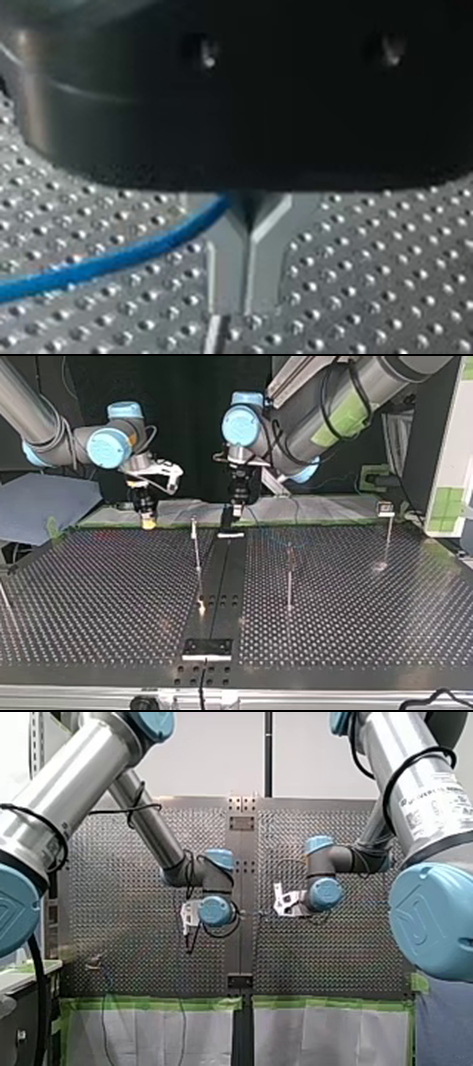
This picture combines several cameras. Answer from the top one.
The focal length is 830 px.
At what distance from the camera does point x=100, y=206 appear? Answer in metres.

0.449 m.

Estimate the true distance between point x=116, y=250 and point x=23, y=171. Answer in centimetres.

8.4 cm.

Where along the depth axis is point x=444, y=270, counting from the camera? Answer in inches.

17.6 in.

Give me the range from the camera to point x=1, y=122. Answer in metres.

0.503 m.

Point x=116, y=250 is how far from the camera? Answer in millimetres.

418 mm.

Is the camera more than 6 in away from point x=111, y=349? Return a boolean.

True

